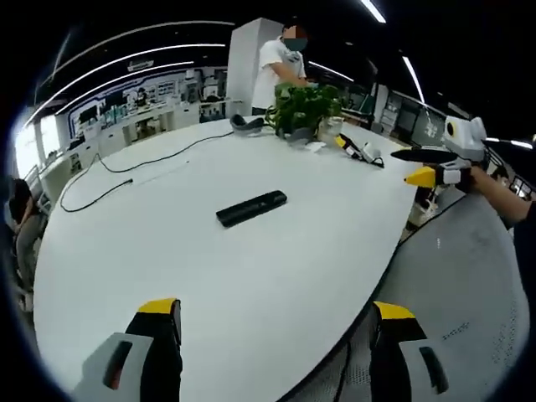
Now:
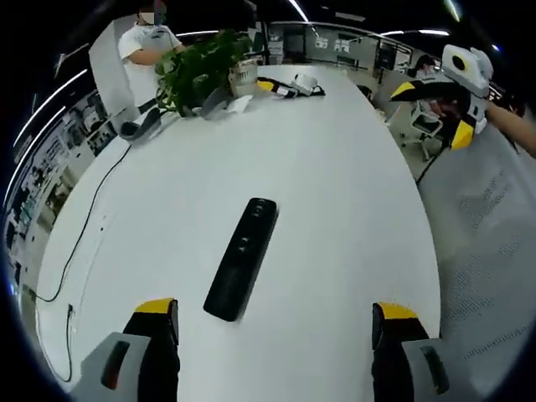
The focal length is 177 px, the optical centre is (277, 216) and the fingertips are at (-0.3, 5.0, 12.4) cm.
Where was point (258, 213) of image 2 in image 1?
[277, 198]
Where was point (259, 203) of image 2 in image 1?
[280, 193]
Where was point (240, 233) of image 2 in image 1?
[261, 198]
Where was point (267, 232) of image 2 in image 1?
[273, 206]
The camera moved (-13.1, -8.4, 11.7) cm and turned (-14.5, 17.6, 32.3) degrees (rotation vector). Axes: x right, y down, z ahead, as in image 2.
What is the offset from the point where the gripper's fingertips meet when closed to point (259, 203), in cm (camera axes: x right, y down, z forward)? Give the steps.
Match in image 1: (280, 193)
Lens distortion: small
With the camera's turn undone = (280, 193) rotated by (14.5, -17.6, -32.3) degrees = (197, 163)
Shift in x = 197 - 259 = -62 px
Pixels from centre = 197 - 277 = -80 px
Depth = (focal length × move right - pixels from centre × move ahead) / shift = (177 × (-13.1) - (-80) × 11.7) / (-62) = (-2318.7 - (-936)) / (-62) = -1382.7 / (-62) = 22.3 cm
Right of the camera = (x - centre x) × depth / focal length = (259 - 277) × 22.3 / 177 = -2.3 cm
Down from the camera = (y - centre y) × depth / focal length = (203 - 216) × 22.3 / 177 = -1.6 cm
From the fingertips = (right, down, depth) - fingertips = (-2.3, -1.6, 22.3) - (-0.3, 5.0, 12.4) = (-2.0, -6.6, 9.9) cm
Between the fingers? no
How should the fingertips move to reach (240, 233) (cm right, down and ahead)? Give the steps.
Match in image 1: (261, 198)
Lens distortion: small
With the camera's turn undone = (261, 198) rotated by (14.5, -17.6, -32.3) degrees = (181, 179)
Shift in x = 181 - 240 = -59 px
Pixels from centre = 181 - 277 = -96 px
Depth = (focal length × move right - pixels from centre × move ahead) / shift = (177 × (-13.1) - (-96) × 11.7) / (-59) = (-2318.7 - (-1123.2)) / (-59) = -1195.5 / (-59) = 20.3 cm
Right of the camera = (x - centre x) × depth / focal length = (240 - 277) × 20.3 / 177 = -4.2 cm
Down from the camera = (y - centre y) × depth / focal length = (233 - 216) × 20.3 / 177 = 1.9 cm
From the fingertips = (right, down, depth) - fingertips = (-4.2, 1.9, 20.3) - (-0.3, 5.0, 12.4) = (-3.9, -3.1, 7.9) cm
Between the fingers? no
